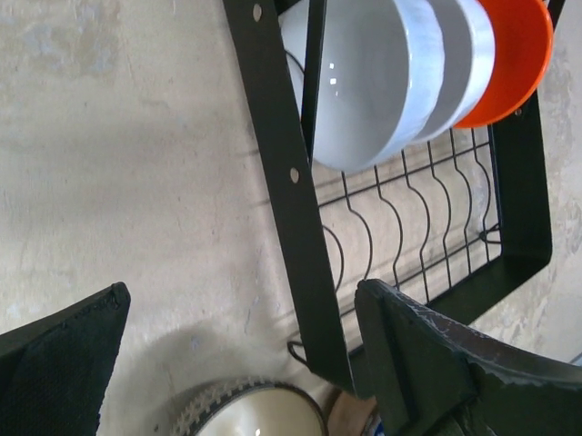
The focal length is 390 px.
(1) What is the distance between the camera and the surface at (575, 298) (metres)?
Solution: 0.606 m
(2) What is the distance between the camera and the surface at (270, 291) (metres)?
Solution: 0.299 m
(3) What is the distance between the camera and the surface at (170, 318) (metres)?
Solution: 0.256 m
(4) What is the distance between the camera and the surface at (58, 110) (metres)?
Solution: 0.214 m
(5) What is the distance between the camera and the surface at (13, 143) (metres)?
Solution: 0.203 m
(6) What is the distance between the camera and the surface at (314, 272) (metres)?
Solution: 0.250 m
